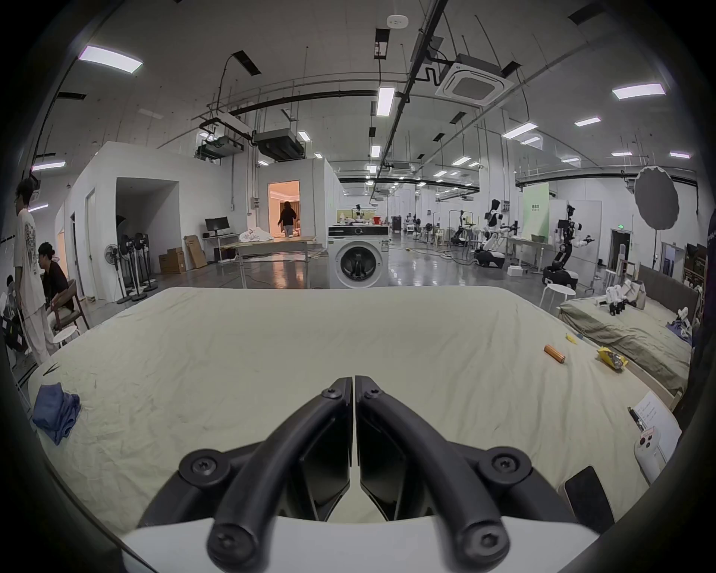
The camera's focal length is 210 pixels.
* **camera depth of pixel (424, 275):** 3.6 m.
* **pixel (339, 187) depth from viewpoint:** 7.5 m.
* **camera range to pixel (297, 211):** 6.8 m.
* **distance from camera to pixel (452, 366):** 0.4 m.
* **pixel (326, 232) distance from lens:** 6.6 m.
